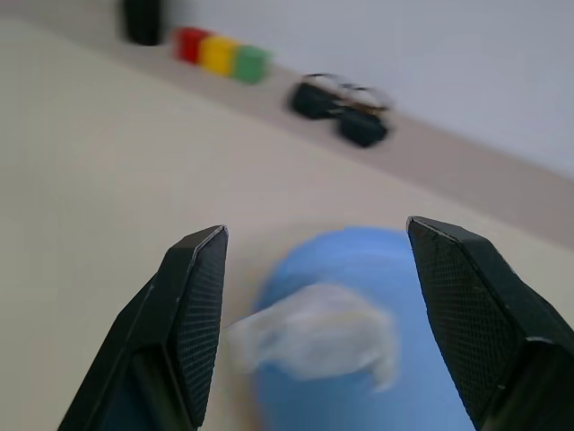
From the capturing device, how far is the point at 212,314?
0.265 feet

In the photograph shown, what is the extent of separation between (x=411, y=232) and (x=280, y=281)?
121 millimetres

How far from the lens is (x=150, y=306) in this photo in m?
0.07

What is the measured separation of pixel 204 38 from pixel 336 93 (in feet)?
0.67

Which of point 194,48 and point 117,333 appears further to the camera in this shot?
point 194,48

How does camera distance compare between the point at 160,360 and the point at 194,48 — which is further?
the point at 194,48

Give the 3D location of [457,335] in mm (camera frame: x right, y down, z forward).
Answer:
(37, 25, 75)

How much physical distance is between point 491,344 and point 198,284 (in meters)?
0.06

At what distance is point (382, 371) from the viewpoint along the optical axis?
18.2 cm

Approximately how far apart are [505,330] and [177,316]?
0.188 ft

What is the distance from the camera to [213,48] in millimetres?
496

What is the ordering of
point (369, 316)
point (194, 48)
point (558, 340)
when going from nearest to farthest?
point (558, 340) < point (369, 316) < point (194, 48)

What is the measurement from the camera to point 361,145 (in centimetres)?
43.8

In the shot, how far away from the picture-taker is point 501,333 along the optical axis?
0.201 ft

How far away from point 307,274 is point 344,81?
415 mm

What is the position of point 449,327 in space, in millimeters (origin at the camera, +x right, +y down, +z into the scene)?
(37, 25, 78)

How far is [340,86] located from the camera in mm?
549

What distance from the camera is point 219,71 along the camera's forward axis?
1.680ft

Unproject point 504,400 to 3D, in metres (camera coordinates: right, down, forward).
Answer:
(0.039, 0.033, 0.063)

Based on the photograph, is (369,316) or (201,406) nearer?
(201,406)

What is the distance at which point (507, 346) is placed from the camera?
60 millimetres

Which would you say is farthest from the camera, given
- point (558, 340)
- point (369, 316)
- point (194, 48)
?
point (194, 48)

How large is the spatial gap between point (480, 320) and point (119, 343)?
6.5 centimetres
